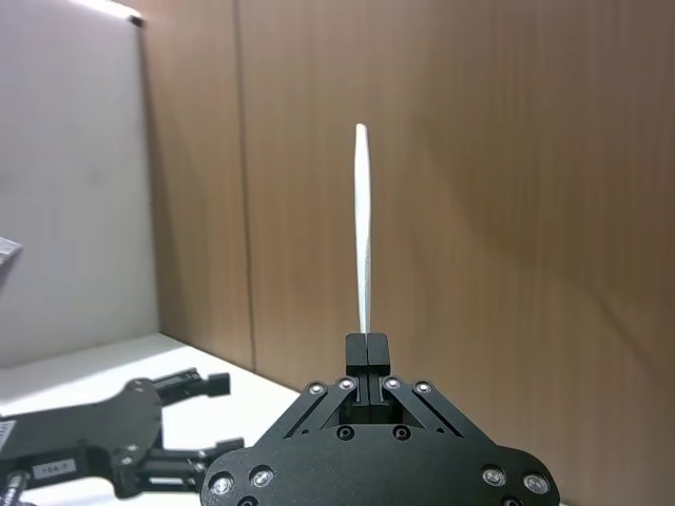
how much deeper in the frame is point (274, 209) than point (509, 286)
Answer in cm. Round it.
=> Approx. 21 centimeters.
how much deeper in the frame is point (301, 113) than point (406, 323)
Answer in cm. Round it.
=> Approx. 7 centimeters.
Depth to point (103, 348), please. Answer in cm. Round it.
=> Approx. 73 centimeters.
How far from the camera would you say point (212, 313) is (cm)? Round it.
=> Approx. 70 centimeters.
Estimate how far from the lens point (217, 240) is. Answer in cm. Round it.
=> Approx. 66 centimeters.
